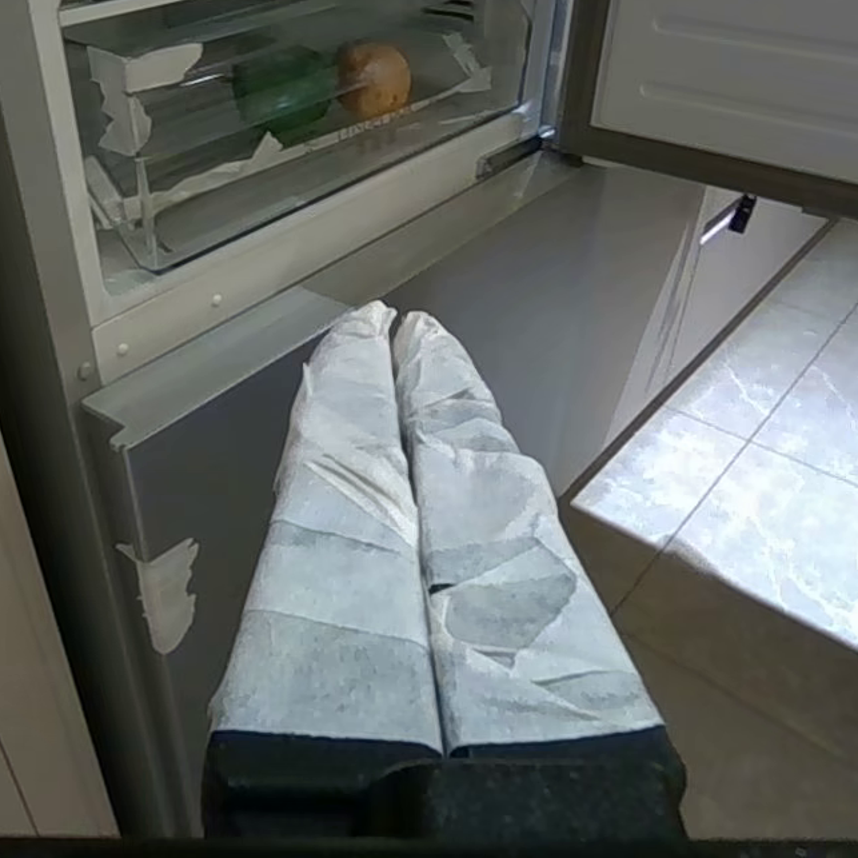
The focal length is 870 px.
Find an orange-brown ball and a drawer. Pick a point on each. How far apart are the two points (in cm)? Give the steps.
Orange-brown ball: at (374, 78), depth ≈ 69.3 cm
Drawer: at (314, 112), depth ≈ 65.0 cm
Difference in the image plane ≈ 6.4 cm
Depth difference = 69.3 - 65.0 = 4.3 cm
Distance = √(difference in the image plane² + depth difference²) = √(6.4² + 4.3²) = 7.7 cm
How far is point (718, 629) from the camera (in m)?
1.374
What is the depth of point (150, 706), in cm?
71.9
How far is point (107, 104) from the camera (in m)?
0.498
